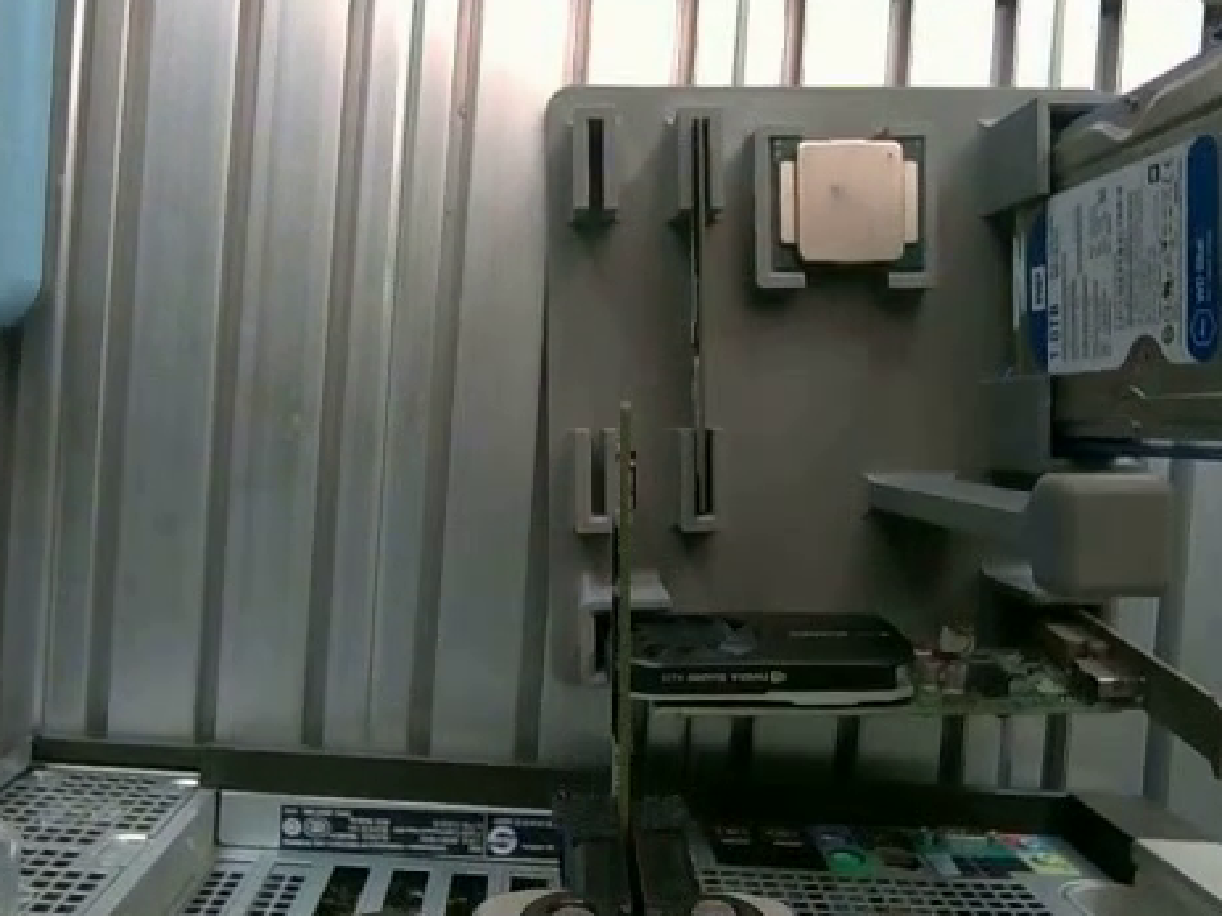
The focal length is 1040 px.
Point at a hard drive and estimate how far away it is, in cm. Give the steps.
Location: (1202, 270)
Endpoints: (1207, 51), (1207, 442)
Span in pixels = 442 − 51 = 391 px
True span ≈ 10.0 cm
Depth = focal length × true span ÷ span in pixels = 1040 × 10.0 ÷ 391 = 26.6 cm
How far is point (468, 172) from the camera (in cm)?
38.1
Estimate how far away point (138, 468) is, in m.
0.38
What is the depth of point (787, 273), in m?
0.36
